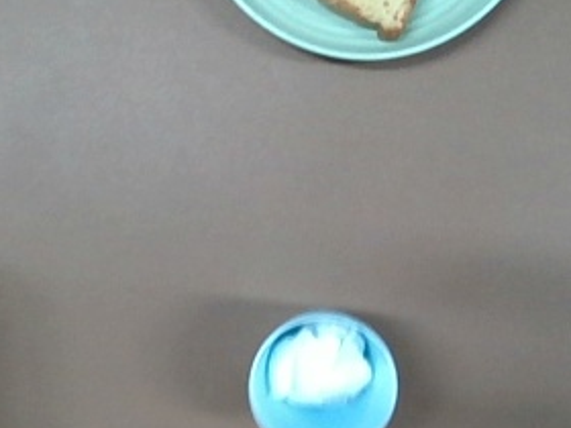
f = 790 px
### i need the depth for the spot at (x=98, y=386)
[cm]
Estimated at 48.9 cm.

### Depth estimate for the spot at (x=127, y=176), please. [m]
About 0.482 m from the camera.

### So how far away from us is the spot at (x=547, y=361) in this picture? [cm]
It's about 48.0 cm away.

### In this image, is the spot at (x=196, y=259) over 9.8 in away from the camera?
yes

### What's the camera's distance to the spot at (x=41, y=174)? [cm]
The camera is 48.3 cm from the spot at (x=41, y=174).

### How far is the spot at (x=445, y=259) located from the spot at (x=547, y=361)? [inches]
Close to 3.6 in.

